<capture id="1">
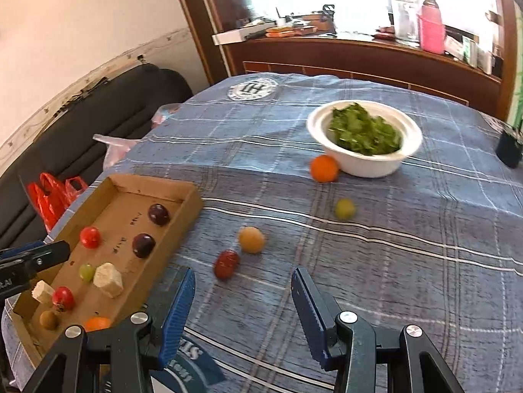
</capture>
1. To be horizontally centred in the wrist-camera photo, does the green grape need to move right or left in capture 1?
right
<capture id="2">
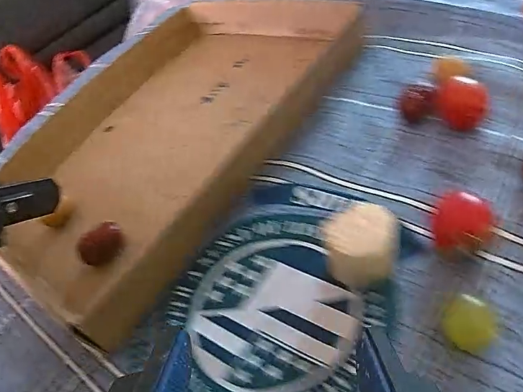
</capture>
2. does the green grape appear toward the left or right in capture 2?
right
